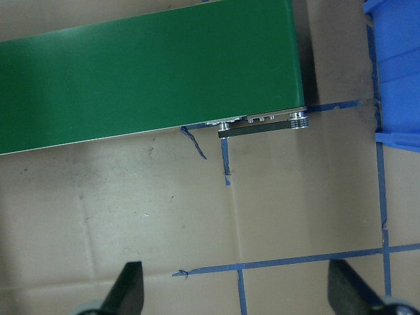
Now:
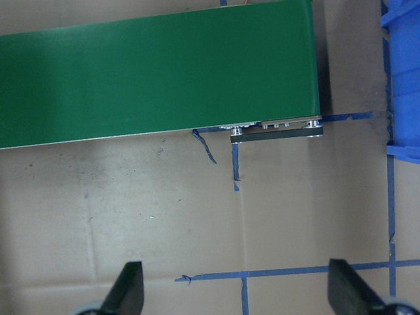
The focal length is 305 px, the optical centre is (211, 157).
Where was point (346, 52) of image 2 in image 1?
[330, 41]
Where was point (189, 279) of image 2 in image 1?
[186, 274]
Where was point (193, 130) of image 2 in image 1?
[182, 128]
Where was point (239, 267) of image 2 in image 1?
[234, 259]
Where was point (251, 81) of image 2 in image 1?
[234, 75]
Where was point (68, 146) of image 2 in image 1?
[60, 148]
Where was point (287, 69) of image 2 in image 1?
[270, 62]
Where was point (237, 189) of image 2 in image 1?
[228, 184]
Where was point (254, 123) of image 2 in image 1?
[240, 117]
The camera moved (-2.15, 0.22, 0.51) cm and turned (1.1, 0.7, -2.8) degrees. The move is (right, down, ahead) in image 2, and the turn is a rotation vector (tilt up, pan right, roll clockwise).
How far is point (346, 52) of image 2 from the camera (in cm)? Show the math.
Same point in image 1: (330, 41)
Lens distortion: small
Corrected for the turn = (330, 41) rotated by (-1.1, -0.7, 2.8) degrees = (330, 54)
Disparity in x = 330 - 346 = -16 px
Pixels from centre = 330 - 211 = 119 px
Depth = (focal length * move right - pixels from centre * move ahead) / disparity = (305 * (-2.15) - 119 * 0.51) / (-16) = (-655.75 - 60.69) / (-16) = -716.44 / (-16) = 44.8 cm
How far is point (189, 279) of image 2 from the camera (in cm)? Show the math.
Same point in image 1: (186, 274)
Lens distortion: small
Corrected for the turn = (186, 274) rotated by (-1.1, -0.7, 2.8) degrees = (176, 279)
Disparity in x = 176 - 189 = -13 px
Pixels from centre = 176 - 211 = -35 px
Depth = (focal length * move right - pixels from centre * move ahead) / disparity = (305 * (-2.15) - (-35) * 0.51) / (-13) = (-655.75 - (-17.85)) / (-13) = -637.9 / (-13) = 49.1 cm
